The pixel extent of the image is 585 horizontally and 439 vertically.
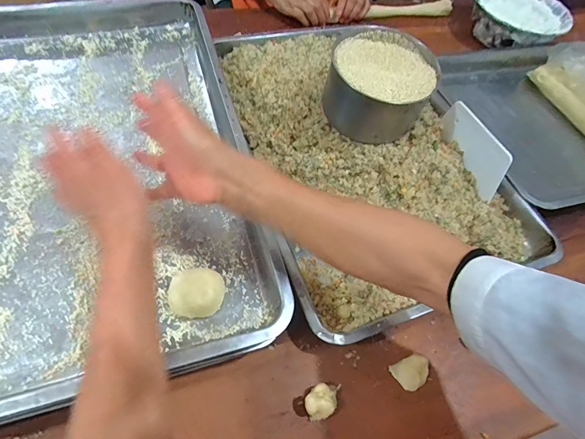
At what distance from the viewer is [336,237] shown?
294 millimetres

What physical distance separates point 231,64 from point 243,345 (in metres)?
0.525

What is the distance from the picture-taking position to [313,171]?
474mm

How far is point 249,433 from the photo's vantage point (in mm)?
357

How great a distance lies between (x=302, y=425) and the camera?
37.0 cm

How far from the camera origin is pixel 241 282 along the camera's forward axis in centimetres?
37.7

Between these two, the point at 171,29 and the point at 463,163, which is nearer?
the point at 463,163

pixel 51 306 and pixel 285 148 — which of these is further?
pixel 285 148

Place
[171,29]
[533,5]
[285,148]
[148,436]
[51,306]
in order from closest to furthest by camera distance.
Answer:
[148,436], [51,306], [285,148], [171,29], [533,5]

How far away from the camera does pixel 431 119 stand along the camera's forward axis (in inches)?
19.48

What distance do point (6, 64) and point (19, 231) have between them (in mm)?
323

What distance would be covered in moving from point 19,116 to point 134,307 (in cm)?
41.1

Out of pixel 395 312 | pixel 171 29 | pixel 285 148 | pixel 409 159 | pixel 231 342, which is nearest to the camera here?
pixel 231 342

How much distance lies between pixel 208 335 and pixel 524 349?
26.8cm

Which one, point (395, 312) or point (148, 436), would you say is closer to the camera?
point (148, 436)

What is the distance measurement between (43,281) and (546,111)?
909 mm

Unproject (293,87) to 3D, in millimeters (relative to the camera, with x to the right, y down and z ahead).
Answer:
(2, -209, 536)

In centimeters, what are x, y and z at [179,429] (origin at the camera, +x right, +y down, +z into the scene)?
(-11.4, 21.1, 34.0)

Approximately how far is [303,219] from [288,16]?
2.299ft

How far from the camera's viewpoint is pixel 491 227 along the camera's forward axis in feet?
1.483

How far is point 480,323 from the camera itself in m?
0.246

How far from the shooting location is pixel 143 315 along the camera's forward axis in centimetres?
24.6

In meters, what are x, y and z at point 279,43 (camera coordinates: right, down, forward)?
(-0.026, -0.348, 0.667)
